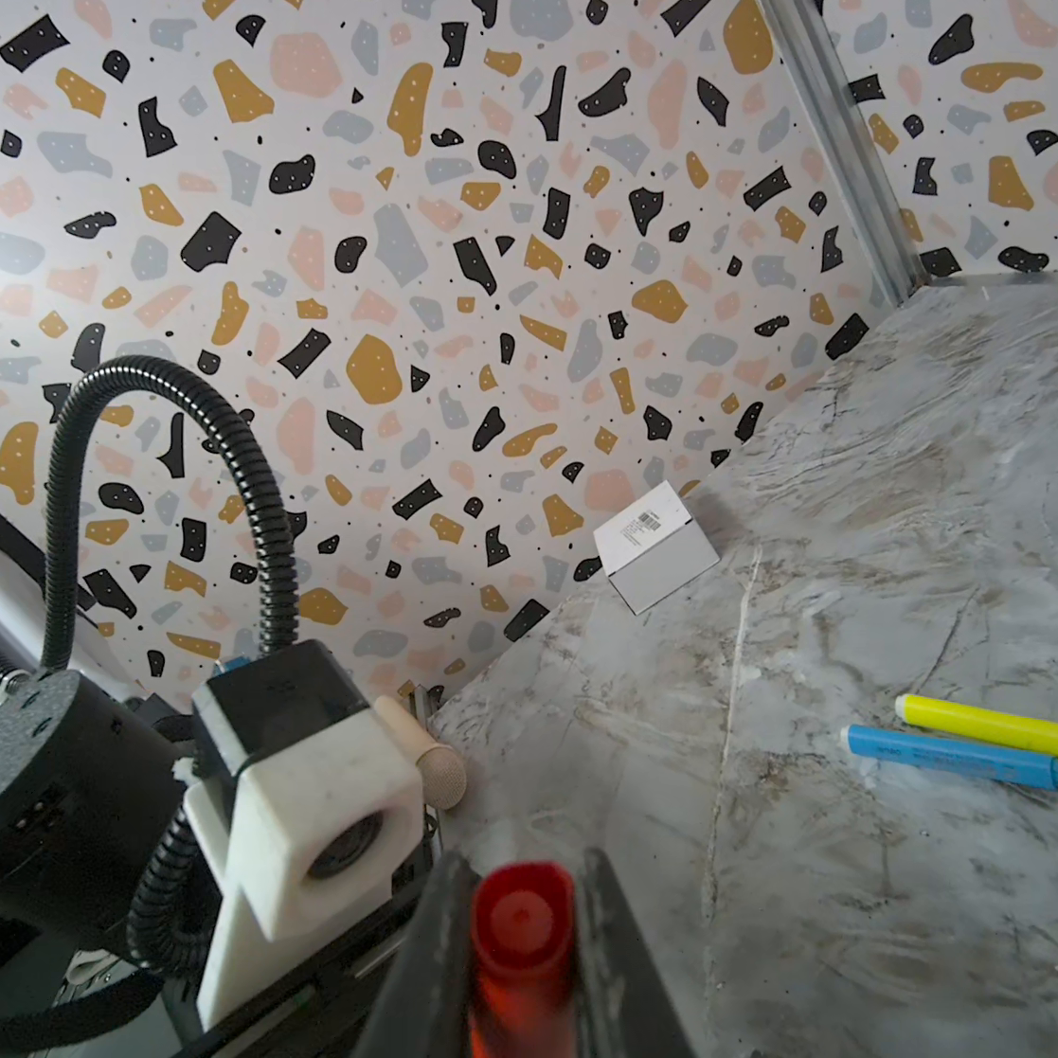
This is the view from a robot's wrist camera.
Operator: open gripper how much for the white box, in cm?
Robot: Looks like 8.9 centimeters.
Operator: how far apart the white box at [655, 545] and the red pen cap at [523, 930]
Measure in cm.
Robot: 50.6 centimeters
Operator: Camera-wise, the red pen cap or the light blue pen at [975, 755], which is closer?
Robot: The red pen cap, by the look of it.
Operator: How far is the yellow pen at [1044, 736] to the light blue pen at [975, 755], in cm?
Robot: About 3.0 centimeters, straight-line.
